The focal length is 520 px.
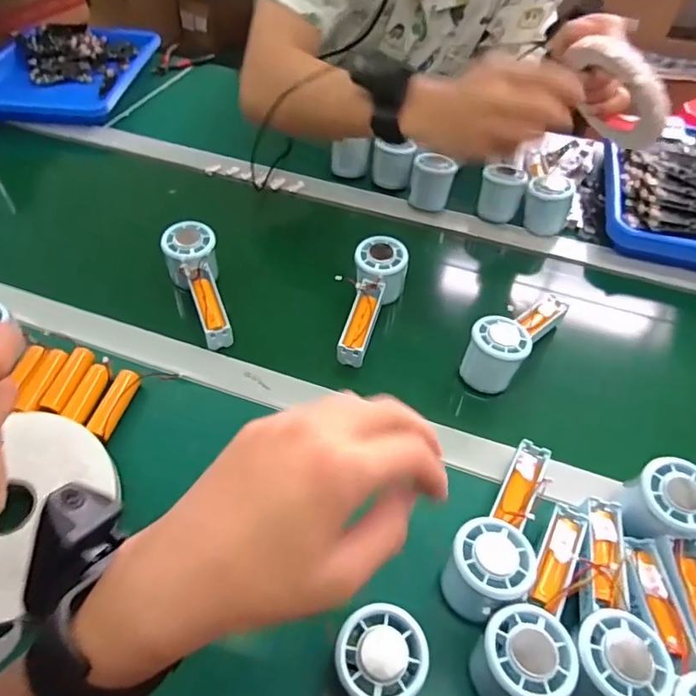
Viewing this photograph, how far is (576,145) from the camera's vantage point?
0.830m

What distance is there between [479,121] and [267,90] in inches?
12.33

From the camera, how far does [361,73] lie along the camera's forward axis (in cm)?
51.6

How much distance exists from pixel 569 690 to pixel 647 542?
0.470 ft

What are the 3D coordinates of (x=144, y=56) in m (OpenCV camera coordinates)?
(-0.372, -0.533, 0.960)

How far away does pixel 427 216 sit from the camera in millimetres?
740

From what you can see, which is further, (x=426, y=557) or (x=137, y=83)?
(x=137, y=83)

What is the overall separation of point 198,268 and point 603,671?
50.4 cm

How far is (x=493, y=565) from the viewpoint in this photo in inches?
13.94

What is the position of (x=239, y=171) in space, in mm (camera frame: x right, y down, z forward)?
(-159, -258, 764)

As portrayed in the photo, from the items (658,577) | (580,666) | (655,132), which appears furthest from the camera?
(655,132)

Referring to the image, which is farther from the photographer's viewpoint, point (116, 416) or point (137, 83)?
point (137, 83)

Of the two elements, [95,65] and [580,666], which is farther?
[95,65]

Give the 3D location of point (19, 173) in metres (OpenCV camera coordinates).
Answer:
(-0.596, -0.314, 0.943)

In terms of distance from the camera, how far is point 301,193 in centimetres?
74.0

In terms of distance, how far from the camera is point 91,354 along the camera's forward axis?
51.6cm

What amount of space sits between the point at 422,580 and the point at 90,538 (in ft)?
0.851

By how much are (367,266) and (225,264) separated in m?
0.347

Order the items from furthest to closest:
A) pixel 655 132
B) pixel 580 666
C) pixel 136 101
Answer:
pixel 136 101, pixel 655 132, pixel 580 666

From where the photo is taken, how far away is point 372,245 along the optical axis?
0.582m

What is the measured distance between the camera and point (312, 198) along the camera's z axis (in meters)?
0.744

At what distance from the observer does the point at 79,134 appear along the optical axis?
88.8cm

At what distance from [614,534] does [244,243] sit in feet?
2.110
